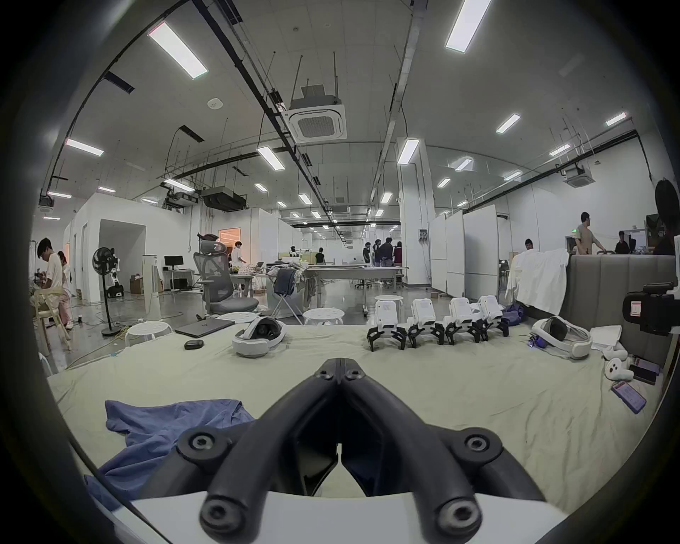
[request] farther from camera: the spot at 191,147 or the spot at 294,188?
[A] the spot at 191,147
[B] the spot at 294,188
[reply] B
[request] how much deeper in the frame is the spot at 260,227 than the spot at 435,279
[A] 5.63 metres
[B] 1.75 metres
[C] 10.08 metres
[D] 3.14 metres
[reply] B
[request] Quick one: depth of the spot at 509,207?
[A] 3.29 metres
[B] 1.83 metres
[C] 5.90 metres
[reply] C
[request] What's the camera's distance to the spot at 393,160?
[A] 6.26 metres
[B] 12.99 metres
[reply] A
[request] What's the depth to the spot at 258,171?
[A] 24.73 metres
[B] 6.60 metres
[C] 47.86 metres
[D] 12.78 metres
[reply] B
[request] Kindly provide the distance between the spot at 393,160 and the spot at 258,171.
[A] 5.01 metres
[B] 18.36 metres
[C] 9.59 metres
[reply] A
